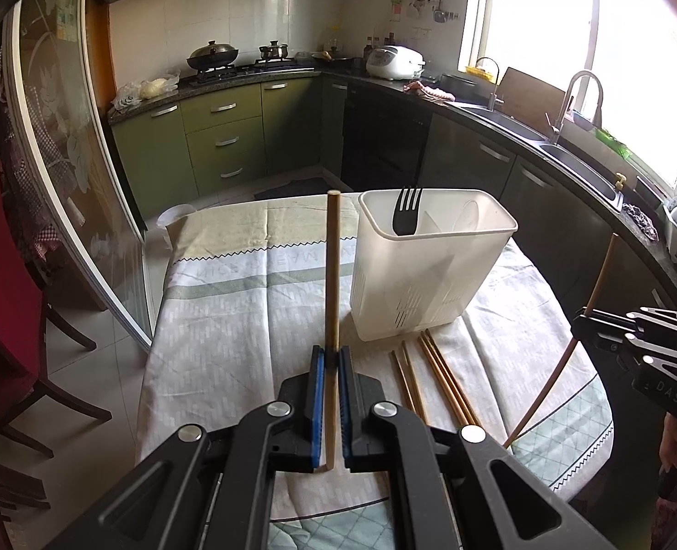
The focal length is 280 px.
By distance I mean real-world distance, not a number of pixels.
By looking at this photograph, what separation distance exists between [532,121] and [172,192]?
2.028m

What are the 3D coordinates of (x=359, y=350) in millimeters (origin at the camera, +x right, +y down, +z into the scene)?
(24, 84, 306)

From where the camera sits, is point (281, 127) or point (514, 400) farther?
point (281, 127)

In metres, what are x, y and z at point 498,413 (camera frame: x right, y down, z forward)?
(0.183, 0.155, 0.255)

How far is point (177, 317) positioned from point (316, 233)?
0.240 meters

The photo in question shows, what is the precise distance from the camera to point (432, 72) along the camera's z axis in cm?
130.5

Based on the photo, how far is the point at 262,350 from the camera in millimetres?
296

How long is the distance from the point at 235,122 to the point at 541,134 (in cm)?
162.3

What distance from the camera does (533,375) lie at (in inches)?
11.28

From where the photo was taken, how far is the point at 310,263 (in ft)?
1.287

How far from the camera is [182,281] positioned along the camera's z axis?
13.86 inches

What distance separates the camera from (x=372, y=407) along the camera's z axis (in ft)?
0.257

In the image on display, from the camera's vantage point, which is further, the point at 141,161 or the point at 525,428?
the point at 141,161

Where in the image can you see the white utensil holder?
(428, 279)

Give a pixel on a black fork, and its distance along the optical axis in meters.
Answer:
(406, 210), 0.253 meters

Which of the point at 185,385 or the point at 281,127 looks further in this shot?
the point at 281,127

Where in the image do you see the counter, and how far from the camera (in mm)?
(222, 325), 315 mm

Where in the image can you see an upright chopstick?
[333, 279]

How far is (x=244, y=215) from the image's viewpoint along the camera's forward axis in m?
0.461

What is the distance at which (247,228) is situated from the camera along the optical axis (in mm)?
437

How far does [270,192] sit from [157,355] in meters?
1.659
